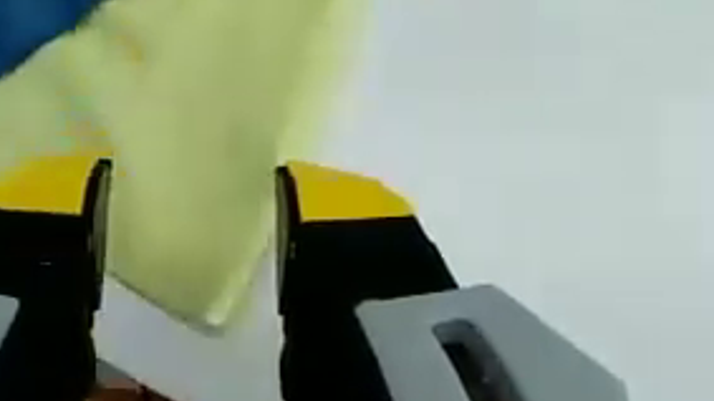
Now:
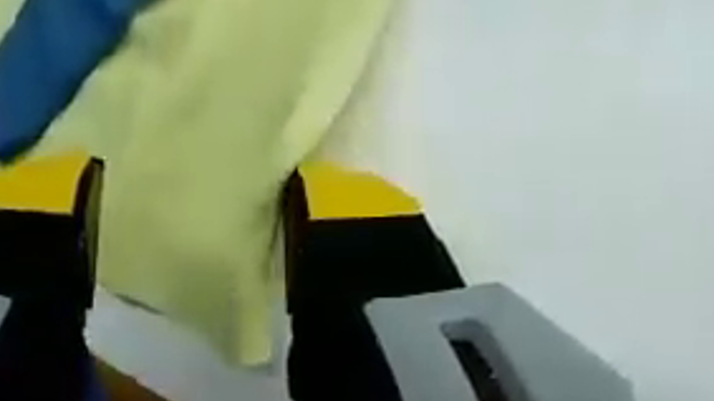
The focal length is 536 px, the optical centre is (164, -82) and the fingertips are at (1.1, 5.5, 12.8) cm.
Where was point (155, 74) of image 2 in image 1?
[111, 60]
